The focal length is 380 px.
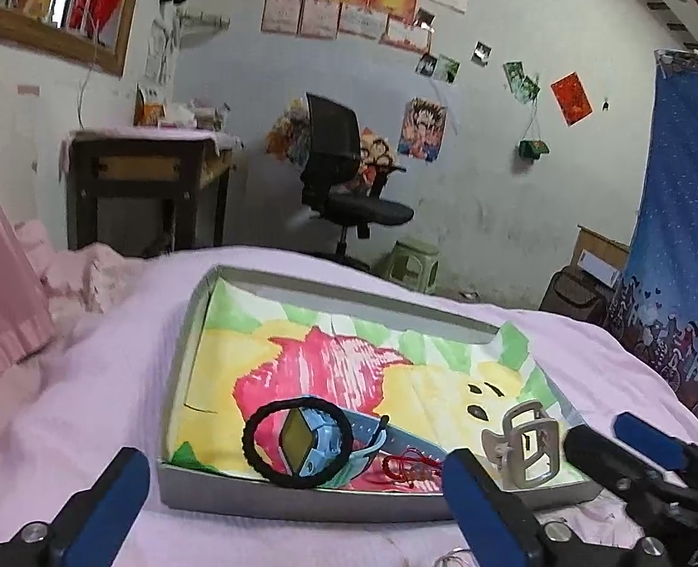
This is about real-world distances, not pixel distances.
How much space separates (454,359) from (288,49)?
6.685 ft

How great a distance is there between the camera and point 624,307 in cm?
126.9

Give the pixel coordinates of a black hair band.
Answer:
(262, 458)

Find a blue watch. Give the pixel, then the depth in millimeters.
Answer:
[321,452], 173 millimeters

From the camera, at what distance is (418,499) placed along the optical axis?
0.174 meters

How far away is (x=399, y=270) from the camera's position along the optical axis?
2169 millimetres

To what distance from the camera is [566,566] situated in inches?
1.94

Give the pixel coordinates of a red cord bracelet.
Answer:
[412, 468]

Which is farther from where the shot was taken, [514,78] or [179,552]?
[514,78]

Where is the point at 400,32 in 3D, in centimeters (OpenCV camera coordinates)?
(34.8, -148.8, 190.2)

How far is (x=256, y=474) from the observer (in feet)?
0.613

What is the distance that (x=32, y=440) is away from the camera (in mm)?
153

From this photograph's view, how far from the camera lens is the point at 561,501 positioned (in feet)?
0.724

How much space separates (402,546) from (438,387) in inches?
7.27

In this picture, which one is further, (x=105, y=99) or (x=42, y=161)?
(x=105, y=99)

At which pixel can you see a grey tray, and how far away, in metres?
(302, 502), 0.158 metres

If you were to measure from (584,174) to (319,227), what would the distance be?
2.027 m

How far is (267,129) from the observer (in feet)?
6.461

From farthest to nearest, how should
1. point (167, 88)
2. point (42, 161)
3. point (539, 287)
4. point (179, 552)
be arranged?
1. point (539, 287)
2. point (167, 88)
3. point (42, 161)
4. point (179, 552)

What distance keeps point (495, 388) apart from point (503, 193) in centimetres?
228.4

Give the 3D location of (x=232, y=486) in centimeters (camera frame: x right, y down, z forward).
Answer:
(-5.1, 9.0, 14.8)
